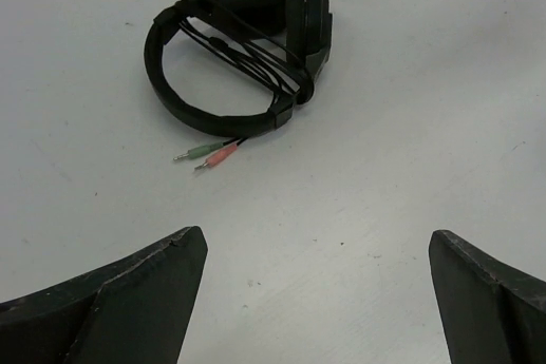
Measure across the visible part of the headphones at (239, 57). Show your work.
Physical size ≈ 18.1 cm
Edges: (156, 90), (331, 23)
Size in the image = √((331 - 156)² + (90 - 23)²) = 187 px
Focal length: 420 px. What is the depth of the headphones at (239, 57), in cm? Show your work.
Distance from the camera = focal length · physical size / size in the image = 420 · 18.1 / 187 = 40.7 cm
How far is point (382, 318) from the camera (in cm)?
34.2
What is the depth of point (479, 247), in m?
0.38
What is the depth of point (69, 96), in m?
0.41
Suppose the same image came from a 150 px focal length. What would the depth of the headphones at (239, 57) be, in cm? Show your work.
Distance from the camera = focal length · physical size / size in the image = 150 · 18.1 / 187 = 14.5 cm
